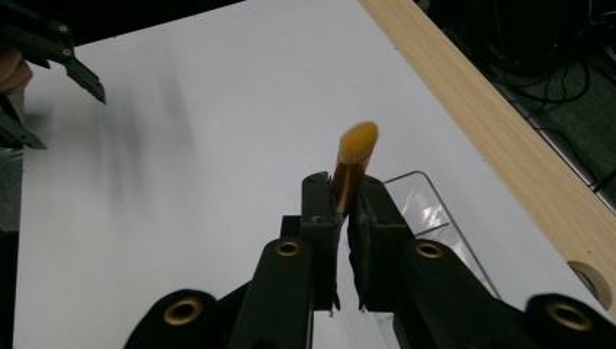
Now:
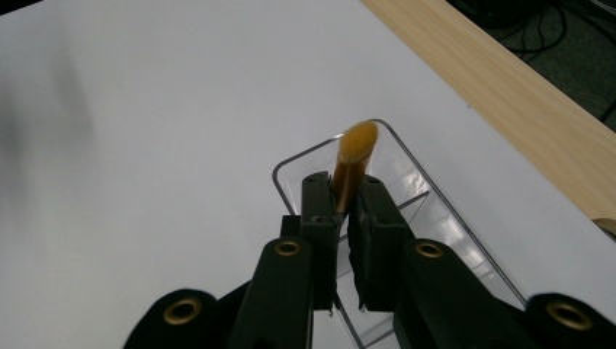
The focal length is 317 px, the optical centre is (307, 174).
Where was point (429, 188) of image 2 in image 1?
[447, 220]
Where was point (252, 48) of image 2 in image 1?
[317, 89]
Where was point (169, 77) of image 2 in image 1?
[251, 103]
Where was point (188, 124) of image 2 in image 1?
[264, 143]
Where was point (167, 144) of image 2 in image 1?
[248, 157]
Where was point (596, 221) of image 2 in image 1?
[570, 263]
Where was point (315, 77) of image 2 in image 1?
[366, 120]
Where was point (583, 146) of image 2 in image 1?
[570, 203]
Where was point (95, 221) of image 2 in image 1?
[191, 208]
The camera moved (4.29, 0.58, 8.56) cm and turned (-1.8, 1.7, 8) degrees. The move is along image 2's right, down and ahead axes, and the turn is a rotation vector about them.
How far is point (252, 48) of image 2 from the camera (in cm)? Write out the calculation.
Same point in image 1: (317, 89)
Lens distortion: small
Corrected for the turn = (317, 89) rotated by (1.8, -1.7, -8) degrees = (295, 78)
Disparity in x = 295 - 252 = 43 px
Pixels from centre = 295 - 307 = -12 px
Depth = (focal length · move right - pixels from centre · move ahead) / disparity = (317 · 4.29 - (-12) · 8.56) / 43 = (1359.93 - (-102.72)) / 43 = 1462.65 / 43 = 34.0 cm
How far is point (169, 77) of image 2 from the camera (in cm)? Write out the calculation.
Same point in image 1: (251, 103)
Lens distortion: small
Corrected for the turn = (251, 103) rotated by (1.8, -1.7, -8) degrees = (231, 101)
Disparity in x = 231 - 169 = 62 px
Pixels from centre = 231 - 307 = -76 px
Depth = (focal length · move right - pixels from centre · move ahead) / disparity = (317 · 4.29 - (-76) · 8.56) / 62 = (1359.93 - (-650.56)) / 62 = 2010.49 / 62 = 32.4 cm
